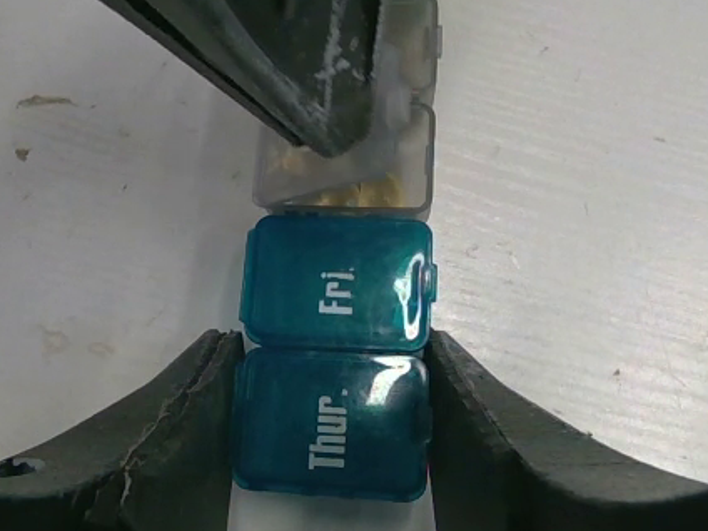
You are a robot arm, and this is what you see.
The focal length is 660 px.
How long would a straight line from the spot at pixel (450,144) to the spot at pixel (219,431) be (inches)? Somewhere around 4 inches.
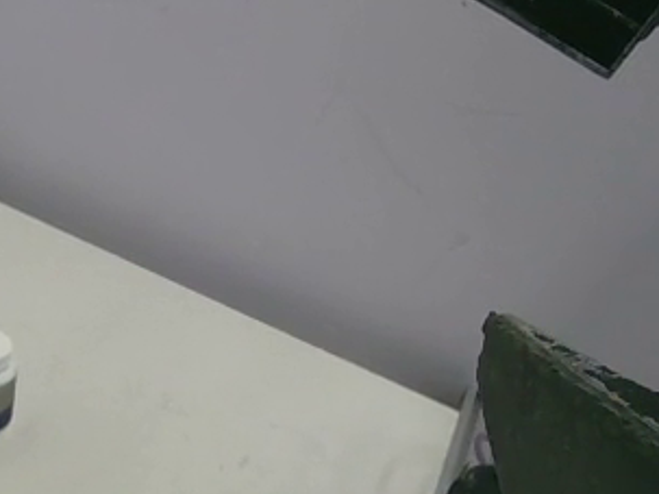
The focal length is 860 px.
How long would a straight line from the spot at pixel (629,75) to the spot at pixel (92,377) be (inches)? Somewhere around 22 inches.
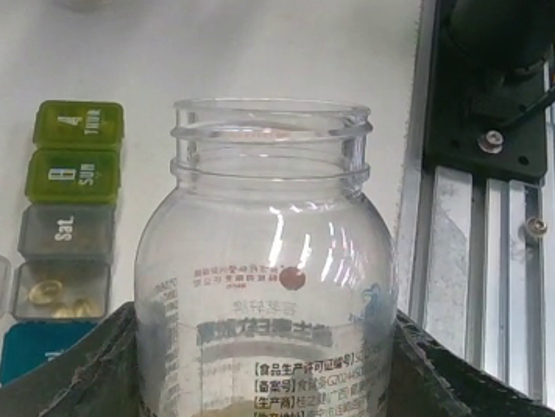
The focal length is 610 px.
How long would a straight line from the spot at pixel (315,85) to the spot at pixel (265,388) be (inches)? Somewhere around 11 inches.
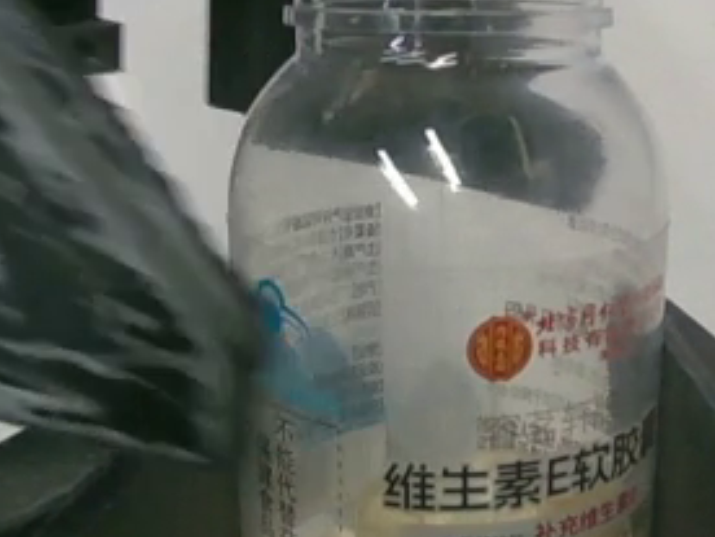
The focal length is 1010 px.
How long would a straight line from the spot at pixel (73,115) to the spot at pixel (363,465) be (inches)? Somewhere around 2 inches.
